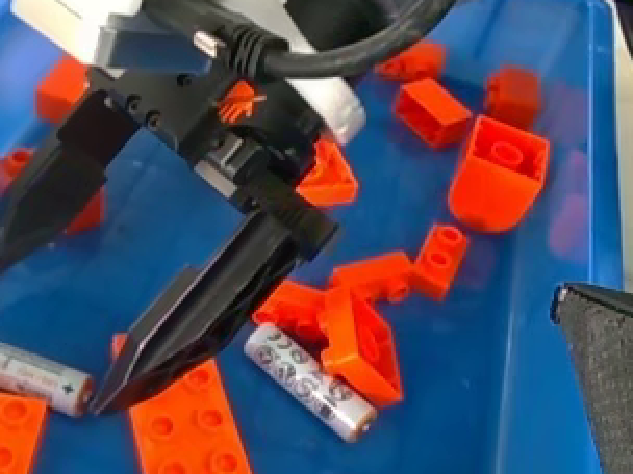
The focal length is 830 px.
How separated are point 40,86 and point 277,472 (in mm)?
184

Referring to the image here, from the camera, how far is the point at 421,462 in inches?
10.22

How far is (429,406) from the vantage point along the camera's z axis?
10.86 inches

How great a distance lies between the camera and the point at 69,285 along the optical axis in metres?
0.273

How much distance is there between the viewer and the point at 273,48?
188 mm

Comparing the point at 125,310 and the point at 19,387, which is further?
the point at 125,310

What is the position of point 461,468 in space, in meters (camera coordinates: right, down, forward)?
(0.044, 0.072, 0.261)

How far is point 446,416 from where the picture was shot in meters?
0.274

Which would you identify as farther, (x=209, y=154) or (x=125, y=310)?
(x=125, y=310)

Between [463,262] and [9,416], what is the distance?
178 mm

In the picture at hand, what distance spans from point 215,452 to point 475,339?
0.109 meters

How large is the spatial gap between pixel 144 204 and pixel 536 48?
0.208 metres

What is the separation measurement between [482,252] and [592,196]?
58mm

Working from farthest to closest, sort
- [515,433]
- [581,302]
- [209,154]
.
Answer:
1. [515,433]
2. [209,154]
3. [581,302]

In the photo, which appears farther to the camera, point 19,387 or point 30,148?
point 30,148

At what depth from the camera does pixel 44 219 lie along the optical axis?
0.855ft

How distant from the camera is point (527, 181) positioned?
318 millimetres

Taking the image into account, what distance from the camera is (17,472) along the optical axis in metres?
0.216

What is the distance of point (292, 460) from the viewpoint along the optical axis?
0.820 ft

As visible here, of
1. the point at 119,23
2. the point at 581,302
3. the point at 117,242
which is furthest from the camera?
the point at 117,242

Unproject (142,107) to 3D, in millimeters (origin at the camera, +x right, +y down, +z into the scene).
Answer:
(-49, -36, 228)

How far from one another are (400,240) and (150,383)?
0.430 ft

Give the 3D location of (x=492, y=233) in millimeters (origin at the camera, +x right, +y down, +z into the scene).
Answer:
(68, -1, 338)
